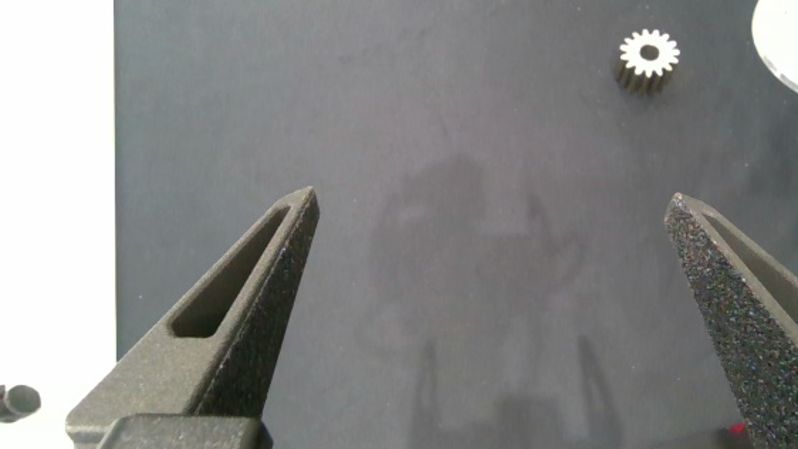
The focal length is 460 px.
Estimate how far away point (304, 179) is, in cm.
36.7
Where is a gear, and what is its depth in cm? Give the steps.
Position in the image: (648, 57)
Edge pixels: (643, 92), (653, 30)
Span in the image = sqrt((653 - 643)^2 + (92 - 30)^2) = 63 px
Actual span ≈ 4.6 cm
Depth = focal length * actual span / span in the image = 460 * 4.6 / 63 = 33.6 cm
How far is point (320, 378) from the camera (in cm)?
31.9
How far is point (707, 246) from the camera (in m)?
0.104
